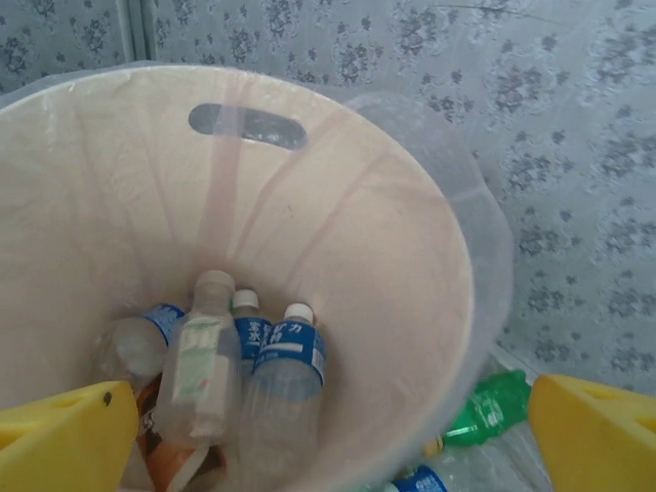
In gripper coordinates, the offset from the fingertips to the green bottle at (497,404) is 18.4 centimetres to the right, 27.0 centimetres down and 24.9 centimetres forward.
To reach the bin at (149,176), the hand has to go left.
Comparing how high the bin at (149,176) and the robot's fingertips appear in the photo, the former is higher.
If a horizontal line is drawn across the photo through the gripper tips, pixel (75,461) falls below it.
